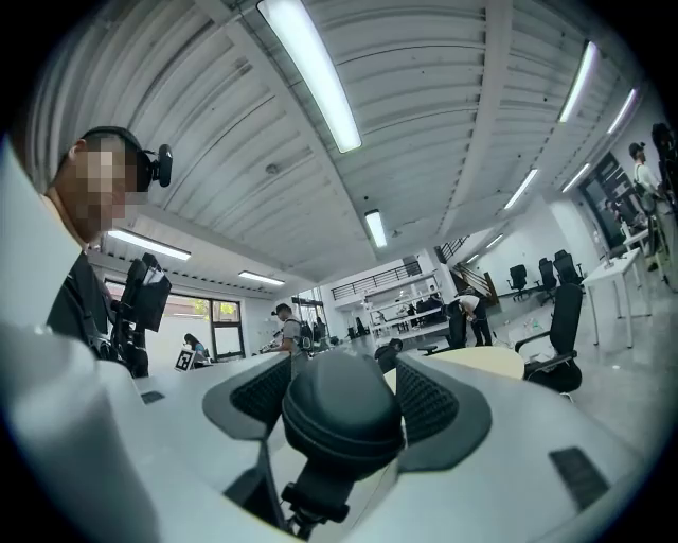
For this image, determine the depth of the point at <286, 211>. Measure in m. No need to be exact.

2.1m

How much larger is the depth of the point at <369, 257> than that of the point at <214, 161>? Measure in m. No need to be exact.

3.2m

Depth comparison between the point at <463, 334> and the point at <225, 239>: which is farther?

the point at <225, 239>

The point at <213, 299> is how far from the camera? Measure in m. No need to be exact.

3.5m

